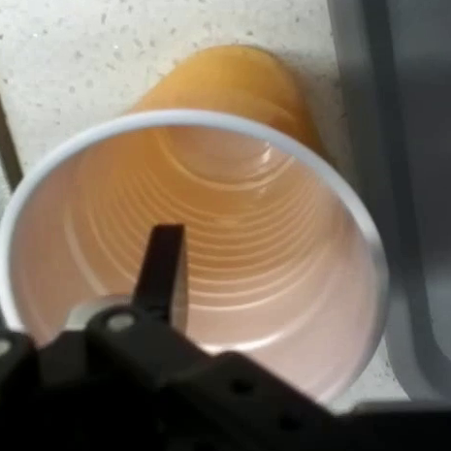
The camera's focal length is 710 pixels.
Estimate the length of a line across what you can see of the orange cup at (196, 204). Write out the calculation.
Actual span ≈ 7.8 cm
Edge pixels: (29, 172), (380, 241)
Apparent span = √((380 - 29)² + (241 - 172)²) = 358 px
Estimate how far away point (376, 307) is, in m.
0.16
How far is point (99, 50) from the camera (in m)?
0.27
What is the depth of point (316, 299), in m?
0.20
